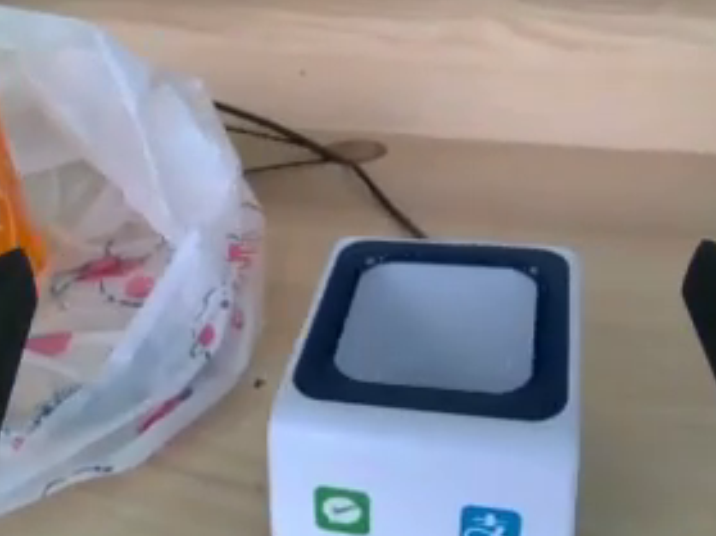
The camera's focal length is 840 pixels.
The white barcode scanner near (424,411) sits 0.269m from the camera.
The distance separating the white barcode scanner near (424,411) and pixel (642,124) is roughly 0.391m.
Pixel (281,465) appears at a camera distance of 0.277m.
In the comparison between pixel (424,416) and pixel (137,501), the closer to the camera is pixel (424,416).
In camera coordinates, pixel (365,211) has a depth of 0.542m.
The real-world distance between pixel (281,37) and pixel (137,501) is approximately 0.424m.
